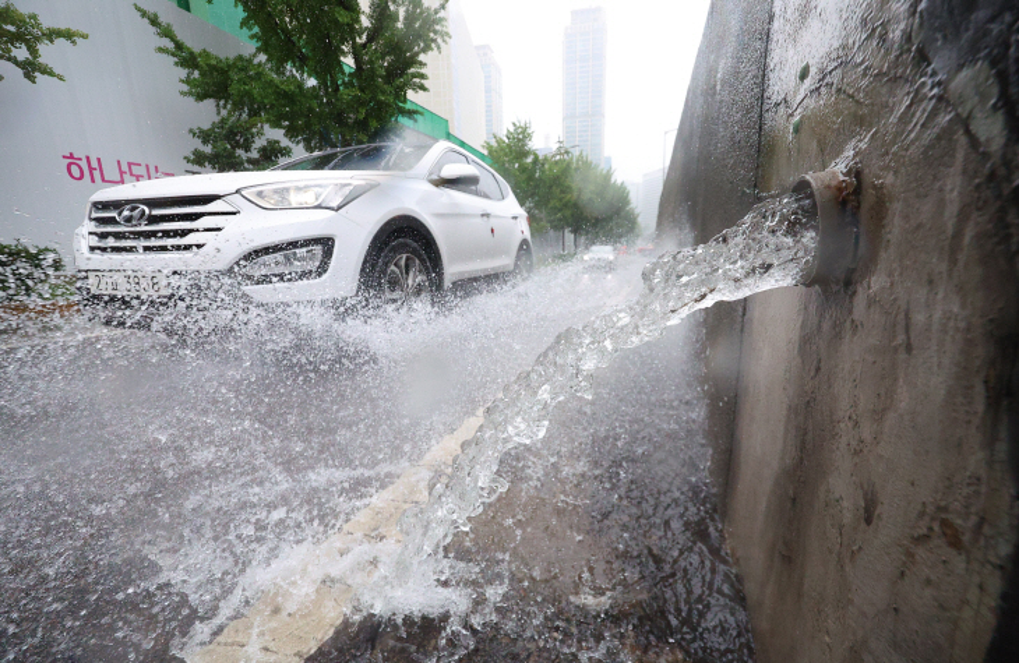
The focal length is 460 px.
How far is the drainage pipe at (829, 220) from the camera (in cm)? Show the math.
Opposite edges: (825, 170), (835, 284)
Real size ~ 24.0 cm
Apparent size = sqrt((835 - 825)**2 + (284 - 170)**2) = 114 px
Distance = focal length * real size / apparent size = 460 * 24.0 / 114 = 96.8 cm
